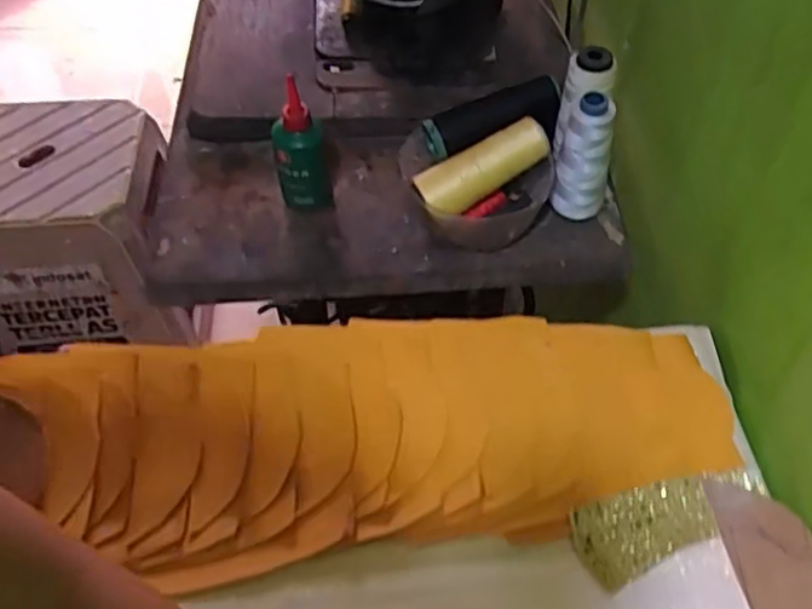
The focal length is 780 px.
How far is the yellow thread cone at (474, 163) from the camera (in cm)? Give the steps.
Opposite edges: (423, 201), (547, 137)
True size ~ 11.2 cm
Size in the image = sqrt((547 - 423)**2 + (201 - 137)**2) = 140 px
Distance from the camera = focal length * true size / size in the image = 780 * 11.2 / 140 = 62.4 cm
